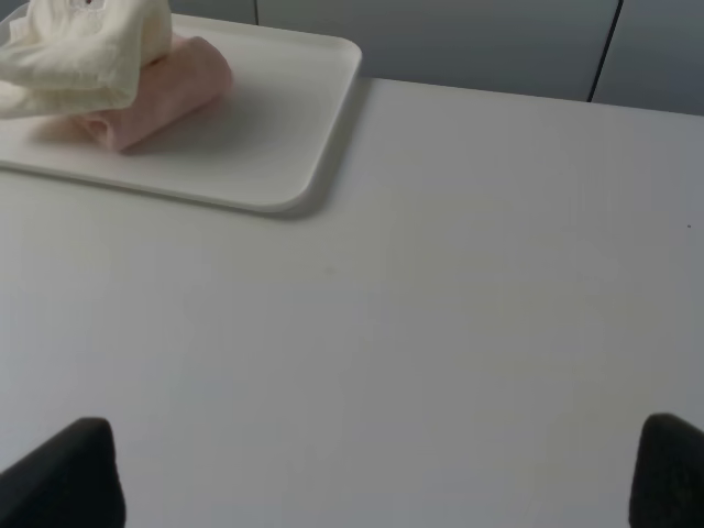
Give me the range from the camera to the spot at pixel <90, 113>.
Around 53.1 centimeters.
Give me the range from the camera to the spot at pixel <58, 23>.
Around 53.1 centimeters.
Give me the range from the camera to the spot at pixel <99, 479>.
Around 11.0 centimeters.
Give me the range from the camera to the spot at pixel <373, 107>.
Around 62.8 centimeters.
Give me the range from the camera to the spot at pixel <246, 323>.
Around 45.5 centimeters.
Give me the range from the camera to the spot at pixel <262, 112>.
Around 61.6 centimeters.
